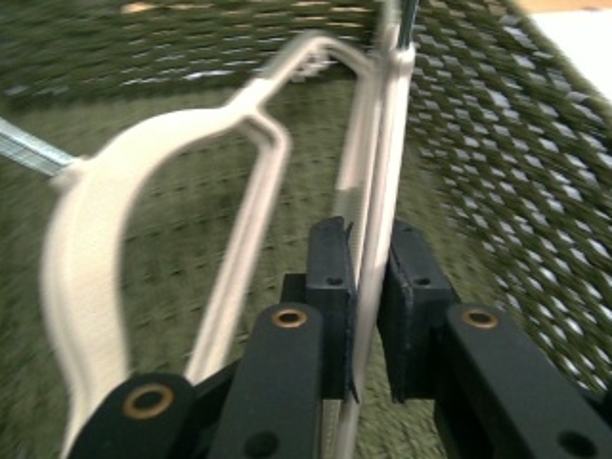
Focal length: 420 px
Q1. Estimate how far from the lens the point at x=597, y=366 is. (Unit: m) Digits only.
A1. 0.189

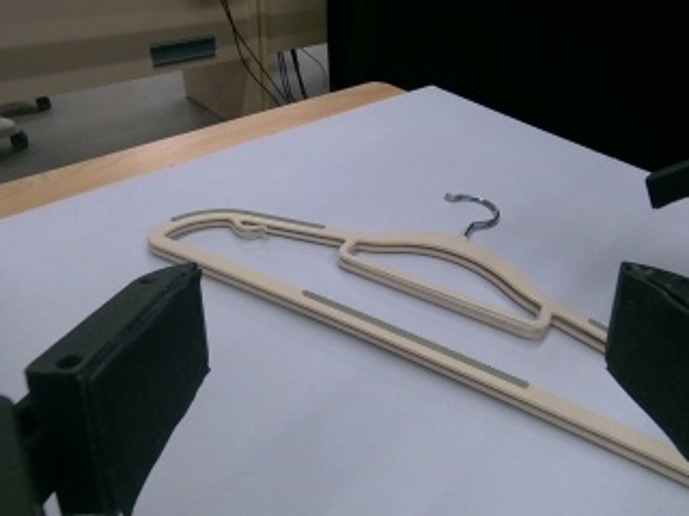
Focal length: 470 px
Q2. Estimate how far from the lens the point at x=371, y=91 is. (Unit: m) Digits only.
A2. 0.692

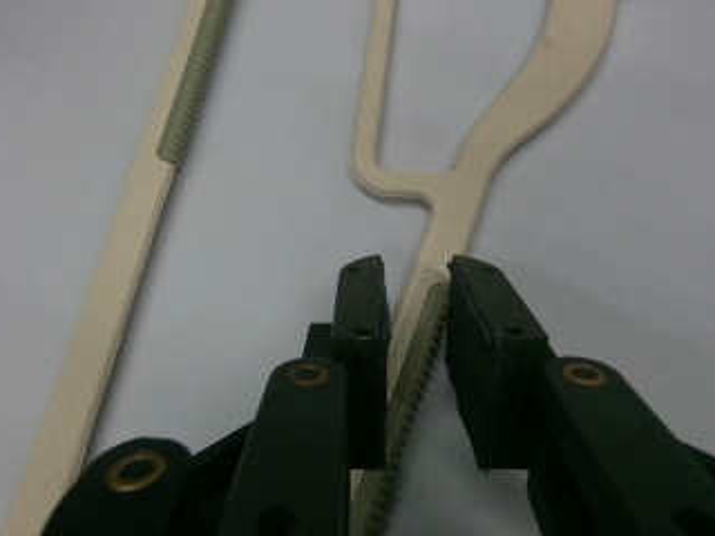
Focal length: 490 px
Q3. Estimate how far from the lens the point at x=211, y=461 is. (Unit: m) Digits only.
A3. 0.062

